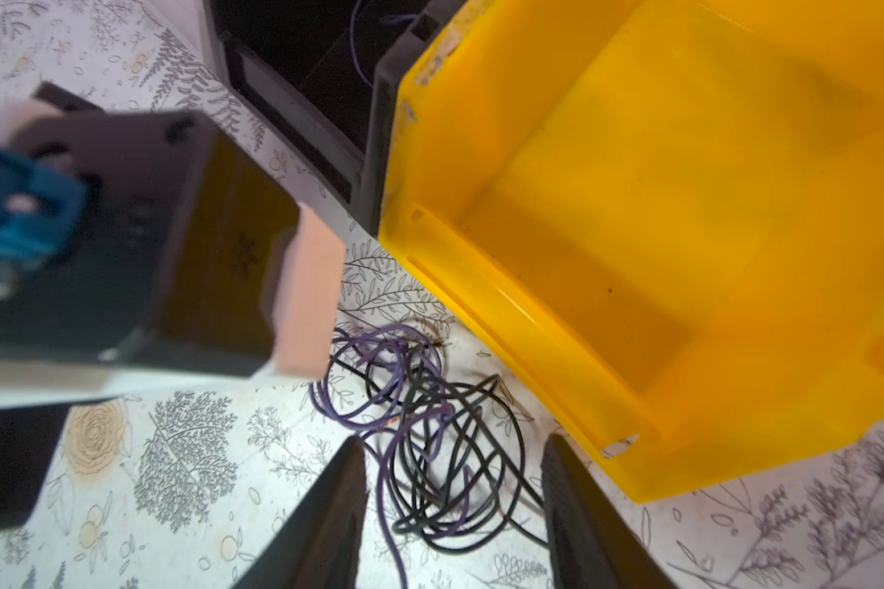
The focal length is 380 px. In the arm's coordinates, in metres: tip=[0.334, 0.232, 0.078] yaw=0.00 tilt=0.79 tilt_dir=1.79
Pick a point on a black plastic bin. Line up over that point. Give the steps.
Black plastic bin: at (286, 104)
Going straight down, the gripper lands at: (489, 426)
Offset right in the image: about -0.079 m
Offset up in the image: about 0.121 m
Image right, in the arm's axes = (cos(yaw), sin(yaw)) = (cos(0.00), sin(0.00)) = (1.000, 0.000)
Image up, in the arm's axes = (-sin(yaw), cos(yaw)) = (0.000, 1.000)
Move = offset right * image right + offset up * image up = -0.079 * (1.000, 0.000) + 0.121 * (0.000, 1.000) = (-0.079, 0.121) m
Goal = tip + move = (0.334, 0.232) + (-0.079, 0.121) = (0.255, 0.353) m
Length of the move = sqrt((-0.079)^2 + 0.121^2) = 0.145 m
Lined up already (within 0.02 m)? 0.145 >= 0.02, so no
